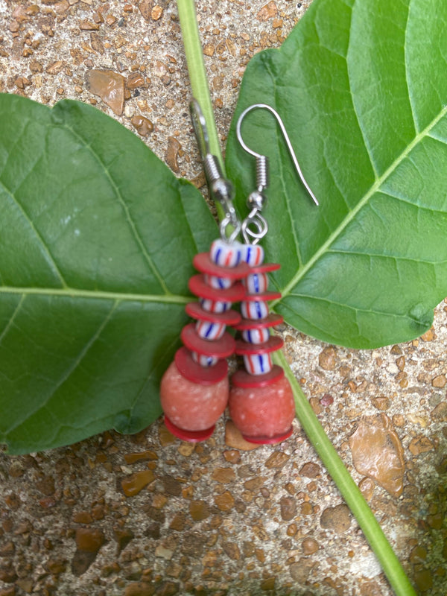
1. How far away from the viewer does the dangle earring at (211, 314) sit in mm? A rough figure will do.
Around 126 millimeters.
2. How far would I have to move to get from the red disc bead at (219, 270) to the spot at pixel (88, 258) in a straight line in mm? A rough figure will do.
Around 23 millimeters.
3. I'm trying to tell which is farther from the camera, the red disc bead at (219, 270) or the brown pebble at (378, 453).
The brown pebble.
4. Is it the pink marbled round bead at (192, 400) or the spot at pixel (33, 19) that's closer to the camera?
The pink marbled round bead at (192, 400).
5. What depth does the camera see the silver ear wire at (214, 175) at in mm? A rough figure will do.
Around 138 millimeters.
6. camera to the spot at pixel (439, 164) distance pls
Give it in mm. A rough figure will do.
Around 141 millimeters.
